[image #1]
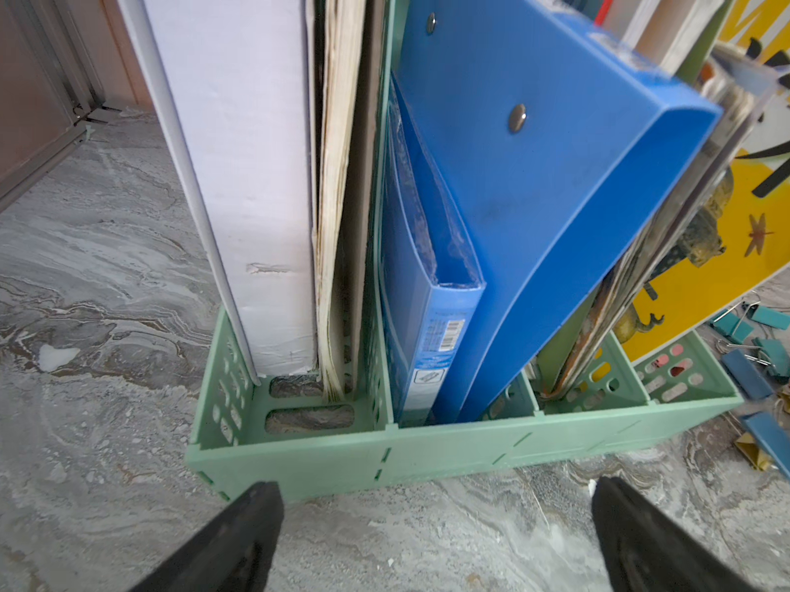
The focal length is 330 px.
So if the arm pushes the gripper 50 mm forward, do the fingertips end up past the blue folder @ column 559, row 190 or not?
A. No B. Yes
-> B
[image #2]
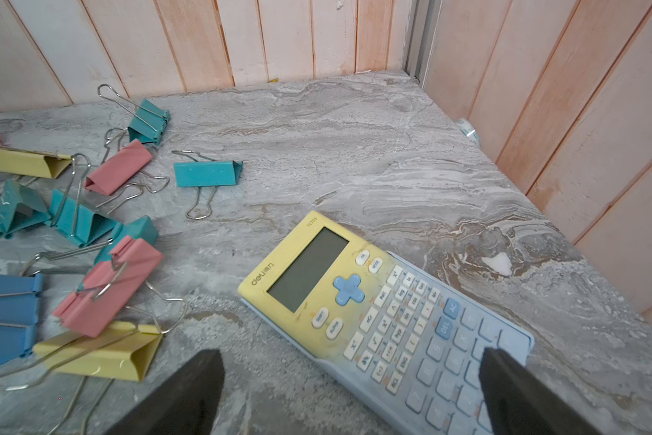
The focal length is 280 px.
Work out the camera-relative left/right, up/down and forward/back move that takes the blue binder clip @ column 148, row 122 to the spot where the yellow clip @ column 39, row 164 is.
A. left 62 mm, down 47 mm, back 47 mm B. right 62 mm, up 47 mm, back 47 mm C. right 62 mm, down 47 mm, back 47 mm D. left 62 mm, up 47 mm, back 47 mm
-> A
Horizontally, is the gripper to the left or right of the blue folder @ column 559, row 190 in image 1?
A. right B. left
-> B
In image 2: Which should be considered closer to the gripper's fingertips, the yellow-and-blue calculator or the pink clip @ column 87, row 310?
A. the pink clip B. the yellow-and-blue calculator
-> B
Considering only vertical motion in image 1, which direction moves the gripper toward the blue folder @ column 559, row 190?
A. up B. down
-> A
